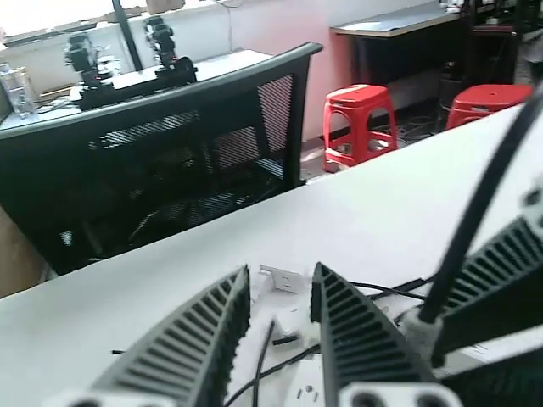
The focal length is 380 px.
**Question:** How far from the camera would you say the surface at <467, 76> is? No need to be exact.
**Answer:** 2.30 m

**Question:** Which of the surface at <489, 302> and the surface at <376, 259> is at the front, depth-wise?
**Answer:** the surface at <489, 302>

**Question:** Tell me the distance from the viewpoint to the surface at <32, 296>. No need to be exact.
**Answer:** 0.49 m

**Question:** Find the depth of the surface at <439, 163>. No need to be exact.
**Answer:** 0.57 m

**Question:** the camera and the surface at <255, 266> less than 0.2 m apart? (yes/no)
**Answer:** no

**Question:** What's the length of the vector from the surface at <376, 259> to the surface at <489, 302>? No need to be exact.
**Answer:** 0.28 m

